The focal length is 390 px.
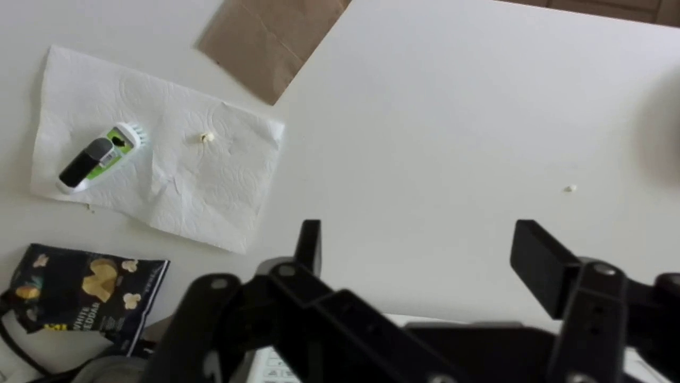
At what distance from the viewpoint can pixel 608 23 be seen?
0.44 m

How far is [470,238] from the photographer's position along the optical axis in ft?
1.72

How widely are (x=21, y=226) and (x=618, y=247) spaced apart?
2.652 feet

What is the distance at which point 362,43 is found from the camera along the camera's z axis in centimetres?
45.6

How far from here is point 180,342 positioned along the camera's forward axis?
0.285 ft

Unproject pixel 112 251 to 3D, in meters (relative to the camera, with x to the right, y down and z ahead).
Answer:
(-0.319, 0.081, 0.543)

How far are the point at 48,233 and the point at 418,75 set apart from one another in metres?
0.54

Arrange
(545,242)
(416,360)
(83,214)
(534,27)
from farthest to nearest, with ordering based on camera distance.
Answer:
(83,214) → (534,27) → (545,242) → (416,360)

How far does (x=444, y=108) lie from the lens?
1.561ft

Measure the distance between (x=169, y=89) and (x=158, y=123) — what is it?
0.05 m

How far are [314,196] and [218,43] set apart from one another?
0.22 meters

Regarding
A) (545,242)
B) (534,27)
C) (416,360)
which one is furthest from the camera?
(534,27)

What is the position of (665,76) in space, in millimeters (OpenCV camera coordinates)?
(380, -137, 458)

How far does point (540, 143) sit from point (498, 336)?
45.5cm

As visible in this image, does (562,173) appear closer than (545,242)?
No

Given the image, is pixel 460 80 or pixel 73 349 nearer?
pixel 460 80

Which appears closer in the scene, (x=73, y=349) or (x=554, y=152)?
(x=554, y=152)

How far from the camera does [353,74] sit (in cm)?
46.6

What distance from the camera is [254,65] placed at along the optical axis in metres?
0.47

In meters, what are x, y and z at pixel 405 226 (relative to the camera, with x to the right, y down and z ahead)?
(0.084, 0.044, 0.523)

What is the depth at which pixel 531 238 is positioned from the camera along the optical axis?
0.476ft

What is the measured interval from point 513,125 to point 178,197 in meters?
0.44

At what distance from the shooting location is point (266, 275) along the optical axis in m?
0.12
